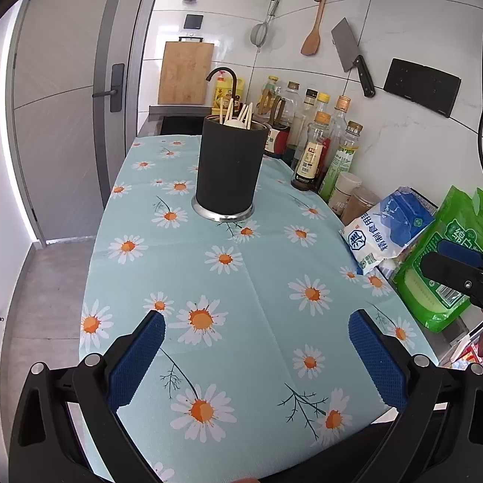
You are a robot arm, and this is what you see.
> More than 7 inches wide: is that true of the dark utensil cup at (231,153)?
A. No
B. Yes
A. No
